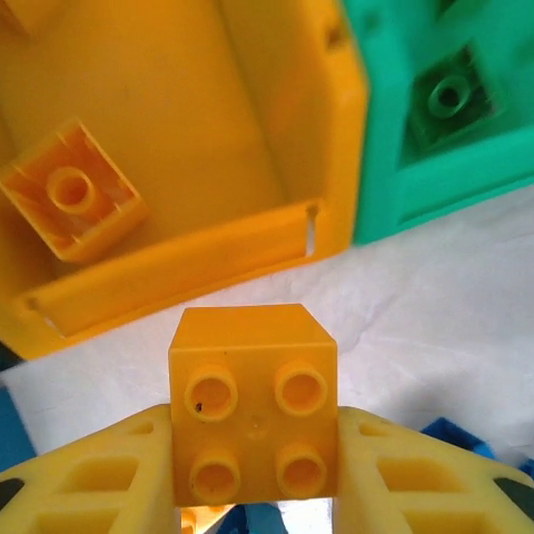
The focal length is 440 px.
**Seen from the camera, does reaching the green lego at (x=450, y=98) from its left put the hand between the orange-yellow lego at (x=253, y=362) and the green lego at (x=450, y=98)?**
yes

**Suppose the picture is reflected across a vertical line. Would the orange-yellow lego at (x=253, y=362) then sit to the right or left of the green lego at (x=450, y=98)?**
right

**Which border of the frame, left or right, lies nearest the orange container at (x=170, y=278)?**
left

